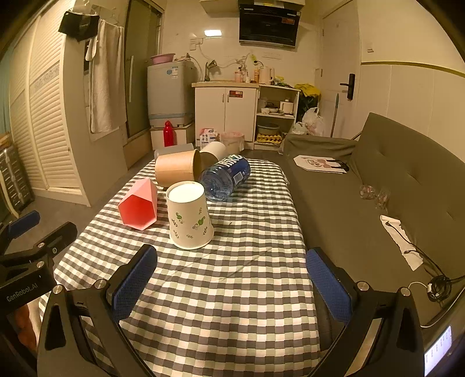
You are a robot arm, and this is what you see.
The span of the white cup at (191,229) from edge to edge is 5.5cm.
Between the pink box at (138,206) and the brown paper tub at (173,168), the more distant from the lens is the brown paper tub.
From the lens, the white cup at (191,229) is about 23.6cm away.
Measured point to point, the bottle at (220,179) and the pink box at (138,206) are 15.7cm apart.
